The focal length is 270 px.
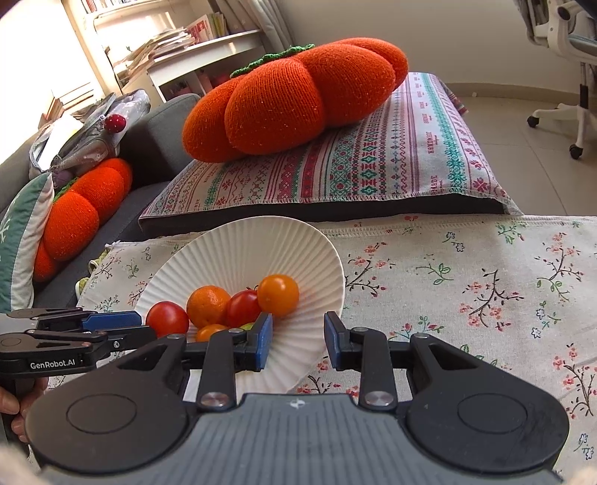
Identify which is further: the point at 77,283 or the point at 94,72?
the point at 94,72

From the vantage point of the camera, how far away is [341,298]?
0.187m

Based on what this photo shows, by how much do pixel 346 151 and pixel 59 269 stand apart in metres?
0.601

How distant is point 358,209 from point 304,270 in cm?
9.6

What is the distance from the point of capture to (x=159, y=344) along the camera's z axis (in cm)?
8.1

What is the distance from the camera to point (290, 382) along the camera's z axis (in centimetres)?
15.7

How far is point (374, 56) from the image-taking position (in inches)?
10.31

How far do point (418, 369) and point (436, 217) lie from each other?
21.8cm

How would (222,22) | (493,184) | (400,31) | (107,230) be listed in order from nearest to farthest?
(493,184) → (107,230) → (400,31) → (222,22)

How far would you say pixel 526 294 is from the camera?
0.547 ft

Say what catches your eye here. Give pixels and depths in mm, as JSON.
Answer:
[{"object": "white ribbed plate", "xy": [243, 254], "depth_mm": 284}, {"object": "large orange tomato", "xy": [278, 295], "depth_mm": 206}, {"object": "mandarin", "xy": [208, 306], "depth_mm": 229}, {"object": "red tomato", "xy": [167, 319], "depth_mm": 212}, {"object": "floral tablecloth", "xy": [466, 291], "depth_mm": 197}]

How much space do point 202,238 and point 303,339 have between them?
176mm

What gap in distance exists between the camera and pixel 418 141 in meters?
0.267

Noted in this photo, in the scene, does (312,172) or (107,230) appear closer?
(312,172)

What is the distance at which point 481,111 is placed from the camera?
3.716ft

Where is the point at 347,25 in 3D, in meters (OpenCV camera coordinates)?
(0.340, -1.472, 1.328)

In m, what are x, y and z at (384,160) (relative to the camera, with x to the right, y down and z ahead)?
(0.094, -0.097, 0.270)

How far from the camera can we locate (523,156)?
77.0 centimetres
